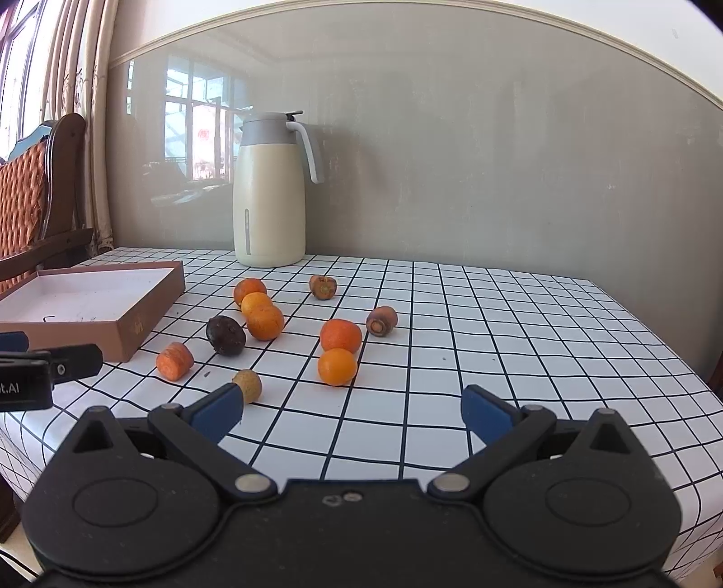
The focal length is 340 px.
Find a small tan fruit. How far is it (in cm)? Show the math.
Location: (252, 384)
Edges: (241, 370), (257, 400)
Apparent size = √((257 - 241)² + (400 - 370)²) = 34 px
Physical size ≈ 2.6 cm
Distance from the camera = focal length × physical size / apparent size = 340 × 2.6 / 34 = 26.0 cm
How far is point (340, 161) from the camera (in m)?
0.614
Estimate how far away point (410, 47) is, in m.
0.499
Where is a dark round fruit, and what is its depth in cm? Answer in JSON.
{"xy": [224, 334], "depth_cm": 30.0}
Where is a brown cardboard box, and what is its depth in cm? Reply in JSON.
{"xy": [111, 307], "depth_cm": 39.5}
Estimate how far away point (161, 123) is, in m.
0.634
